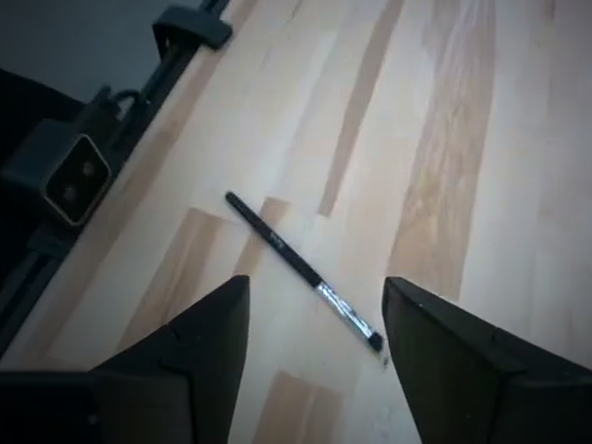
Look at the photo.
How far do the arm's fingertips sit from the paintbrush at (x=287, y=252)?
13.9 cm.
